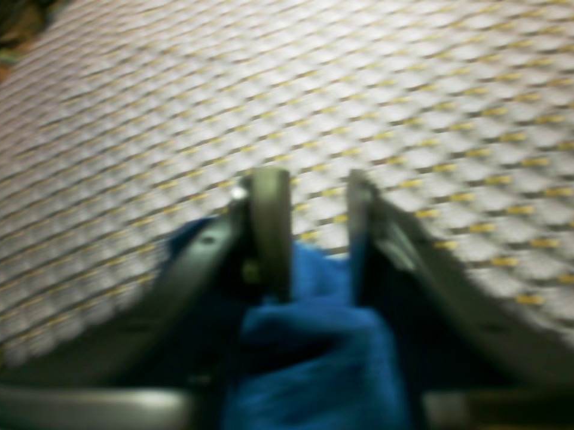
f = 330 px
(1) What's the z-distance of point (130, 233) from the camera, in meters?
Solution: 0.298 m
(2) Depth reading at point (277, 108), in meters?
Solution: 0.306 m
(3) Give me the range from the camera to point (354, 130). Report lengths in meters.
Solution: 0.271 m
